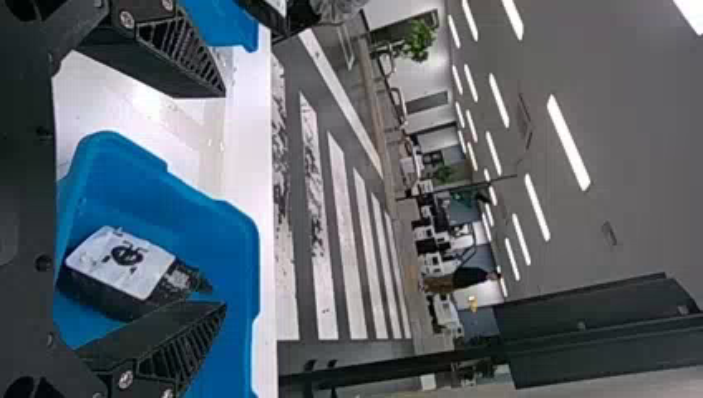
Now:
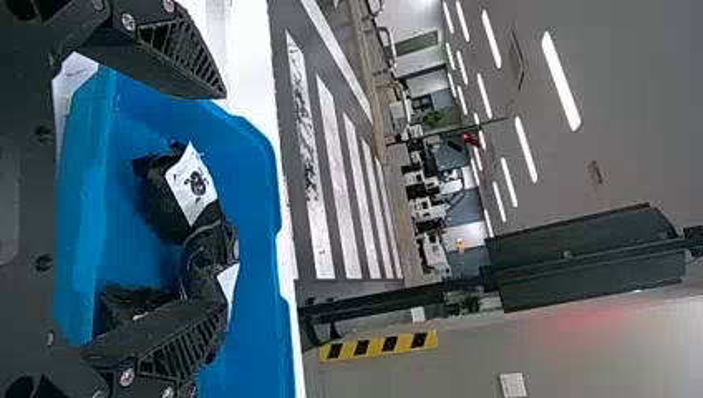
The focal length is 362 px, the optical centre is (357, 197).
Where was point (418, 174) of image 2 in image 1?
[428, 229]
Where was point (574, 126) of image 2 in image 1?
[584, 186]
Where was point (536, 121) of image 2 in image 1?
[545, 180]
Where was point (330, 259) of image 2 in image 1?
[334, 318]
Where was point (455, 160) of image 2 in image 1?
[465, 214]
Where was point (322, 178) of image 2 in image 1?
[329, 233]
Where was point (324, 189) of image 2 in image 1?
[330, 245]
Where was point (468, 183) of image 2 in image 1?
[479, 238]
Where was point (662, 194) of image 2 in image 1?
[680, 261]
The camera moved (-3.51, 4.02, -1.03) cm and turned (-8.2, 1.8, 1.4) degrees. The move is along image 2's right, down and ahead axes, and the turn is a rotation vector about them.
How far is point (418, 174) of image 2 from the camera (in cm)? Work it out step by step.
In image 1: (428, 229)
Lens distortion: small
Without the rotation = (428, 229) rotated by (8.2, -1.8, -1.4) degrees = (416, 175)
Disparity in x = 416 − 418 = -2 px, too small to triangulate
Estimated depth ≈ 897.7 cm
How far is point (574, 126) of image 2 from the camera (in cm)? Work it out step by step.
In image 1: (584, 186)
Lens distortion: small
Without the rotation = (584, 186) rotated by (8.2, -1.8, -1.4) degrees = (571, 129)
Disparity in x = 571 − 574 = -3 px, too small to triangulate
Estimated depth ≈ 417.2 cm
